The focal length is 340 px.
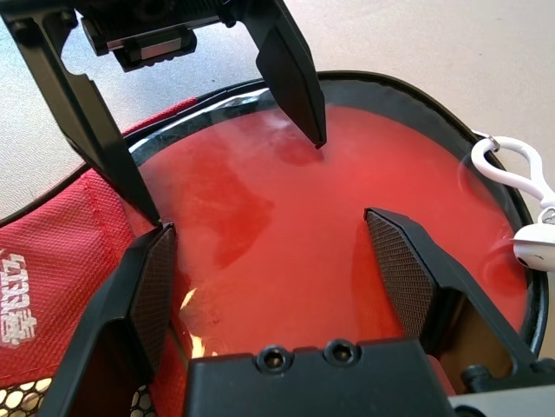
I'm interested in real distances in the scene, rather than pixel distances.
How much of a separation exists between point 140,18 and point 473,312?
0.473 ft

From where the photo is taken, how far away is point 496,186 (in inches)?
6.11

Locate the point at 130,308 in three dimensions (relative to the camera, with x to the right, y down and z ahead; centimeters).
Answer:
(-3.4, 2.4, 8.3)

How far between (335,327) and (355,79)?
12.3cm

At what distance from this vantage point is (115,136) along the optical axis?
0.11m

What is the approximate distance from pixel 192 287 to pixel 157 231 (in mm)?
23

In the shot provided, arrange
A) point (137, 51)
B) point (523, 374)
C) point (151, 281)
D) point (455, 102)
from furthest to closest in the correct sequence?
point (455, 102) > point (137, 51) > point (151, 281) > point (523, 374)

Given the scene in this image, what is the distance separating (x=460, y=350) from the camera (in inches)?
3.34

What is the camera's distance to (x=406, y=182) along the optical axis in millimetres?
146

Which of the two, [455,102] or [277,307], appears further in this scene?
[455,102]

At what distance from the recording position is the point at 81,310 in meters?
0.11

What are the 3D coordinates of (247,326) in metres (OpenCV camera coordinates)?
(-0.008, 0.039, 0.114)

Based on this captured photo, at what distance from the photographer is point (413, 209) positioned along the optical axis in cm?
14.0

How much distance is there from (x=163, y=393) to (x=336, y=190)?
0.311 ft

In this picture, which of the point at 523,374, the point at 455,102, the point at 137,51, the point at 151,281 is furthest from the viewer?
the point at 455,102

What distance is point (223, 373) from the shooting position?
62mm

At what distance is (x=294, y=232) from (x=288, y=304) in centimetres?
2.8

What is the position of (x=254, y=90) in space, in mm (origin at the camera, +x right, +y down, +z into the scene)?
(-9, -58, 171)

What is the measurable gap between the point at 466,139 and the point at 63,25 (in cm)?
17.1

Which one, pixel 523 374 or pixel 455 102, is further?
pixel 455 102

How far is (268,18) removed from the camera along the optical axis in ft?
0.47

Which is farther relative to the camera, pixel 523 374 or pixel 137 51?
pixel 137 51

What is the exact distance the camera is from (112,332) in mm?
80
